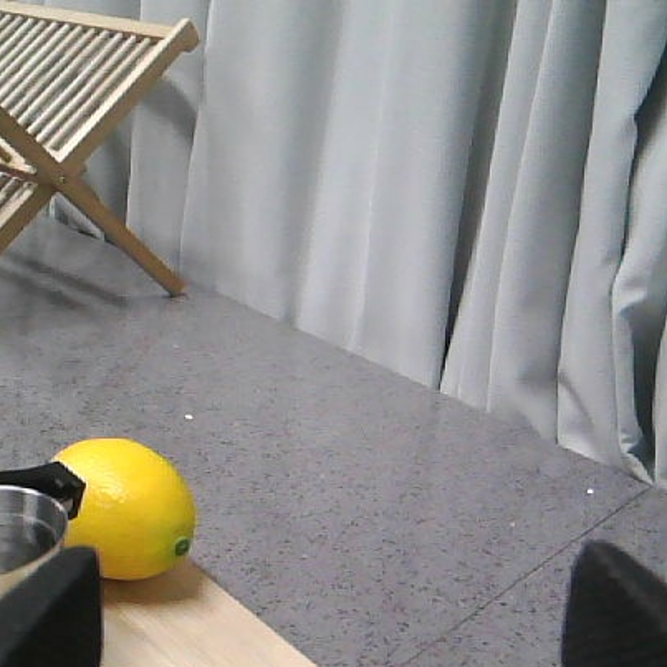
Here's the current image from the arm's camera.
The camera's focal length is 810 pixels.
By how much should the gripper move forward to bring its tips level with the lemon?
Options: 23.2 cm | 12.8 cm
23.2 cm

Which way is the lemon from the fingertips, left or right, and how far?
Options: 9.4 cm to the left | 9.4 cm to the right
9.4 cm to the left

